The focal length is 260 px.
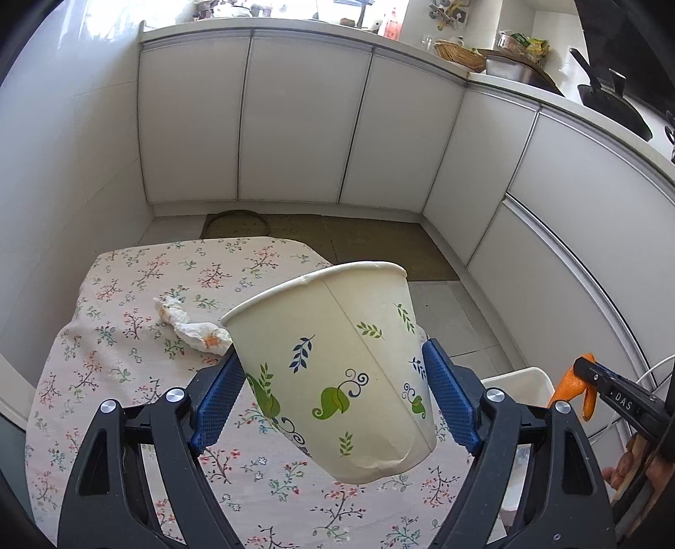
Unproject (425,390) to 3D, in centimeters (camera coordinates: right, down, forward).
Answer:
(3.7, 4.7, 9.7)

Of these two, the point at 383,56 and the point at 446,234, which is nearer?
the point at 383,56

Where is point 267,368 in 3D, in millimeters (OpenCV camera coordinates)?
(-24, 32, 85)

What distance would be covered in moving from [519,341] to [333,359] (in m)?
0.789

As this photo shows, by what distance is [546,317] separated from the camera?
1.746 ft

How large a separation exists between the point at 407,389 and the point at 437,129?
3.471ft

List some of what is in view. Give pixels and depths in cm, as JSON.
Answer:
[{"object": "white bin", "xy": [523, 380], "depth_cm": 36.2}, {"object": "white paper cup", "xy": [337, 372], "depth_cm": 8.2}, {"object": "crumpled white tissue", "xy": [190, 325], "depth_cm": 28.0}, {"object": "floral tablecloth", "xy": [126, 380], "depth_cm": 22.6}]

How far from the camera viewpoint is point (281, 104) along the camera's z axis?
0.707 metres

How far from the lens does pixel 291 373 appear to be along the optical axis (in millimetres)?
83

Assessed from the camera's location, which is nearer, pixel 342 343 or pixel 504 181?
pixel 342 343

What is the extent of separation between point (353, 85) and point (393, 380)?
3.012 feet

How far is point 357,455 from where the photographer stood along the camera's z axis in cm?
7.9

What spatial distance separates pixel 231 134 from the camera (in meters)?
0.737

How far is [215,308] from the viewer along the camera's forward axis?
334mm

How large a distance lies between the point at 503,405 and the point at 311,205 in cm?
103.3

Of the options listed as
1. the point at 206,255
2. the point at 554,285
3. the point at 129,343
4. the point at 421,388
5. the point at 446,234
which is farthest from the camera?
the point at 446,234

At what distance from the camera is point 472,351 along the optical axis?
707 millimetres

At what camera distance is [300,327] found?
8.3 cm
